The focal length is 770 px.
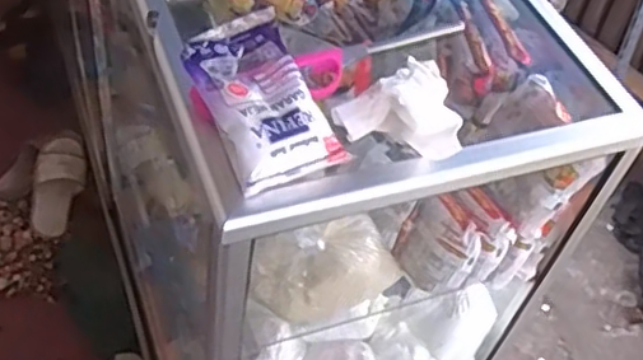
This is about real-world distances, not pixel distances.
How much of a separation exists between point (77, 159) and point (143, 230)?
0.959ft

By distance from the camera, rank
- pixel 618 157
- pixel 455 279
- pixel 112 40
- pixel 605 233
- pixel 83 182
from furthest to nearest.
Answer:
pixel 605 233
pixel 83 182
pixel 112 40
pixel 455 279
pixel 618 157

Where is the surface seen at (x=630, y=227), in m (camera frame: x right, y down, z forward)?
(0.719, 0.109, 1.831)

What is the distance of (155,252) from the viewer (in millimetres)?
1411

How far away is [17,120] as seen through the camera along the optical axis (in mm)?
1758

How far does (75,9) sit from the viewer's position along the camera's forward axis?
1.543 meters

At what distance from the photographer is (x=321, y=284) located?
66.1 centimetres

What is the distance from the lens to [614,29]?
201.9 cm

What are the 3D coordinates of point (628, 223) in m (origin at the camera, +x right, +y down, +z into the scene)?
(0.720, 0.101, 1.848)

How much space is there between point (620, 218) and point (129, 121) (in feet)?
3.896

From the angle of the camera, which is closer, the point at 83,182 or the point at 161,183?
the point at 161,183

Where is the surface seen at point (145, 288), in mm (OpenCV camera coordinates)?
(-325, 200, 1416)

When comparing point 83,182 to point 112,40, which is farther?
point 83,182

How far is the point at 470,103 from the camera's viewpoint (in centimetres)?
75.7

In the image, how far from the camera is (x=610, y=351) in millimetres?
1680

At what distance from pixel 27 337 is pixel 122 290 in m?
0.192

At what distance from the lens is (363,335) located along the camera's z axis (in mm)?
898

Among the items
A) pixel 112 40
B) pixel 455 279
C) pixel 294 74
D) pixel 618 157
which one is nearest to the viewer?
pixel 294 74

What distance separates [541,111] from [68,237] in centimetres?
111.2

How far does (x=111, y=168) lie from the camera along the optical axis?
4.899 feet

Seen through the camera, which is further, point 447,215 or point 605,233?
point 605,233

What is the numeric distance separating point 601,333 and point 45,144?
4.137 feet

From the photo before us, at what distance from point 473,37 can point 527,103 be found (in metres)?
0.085
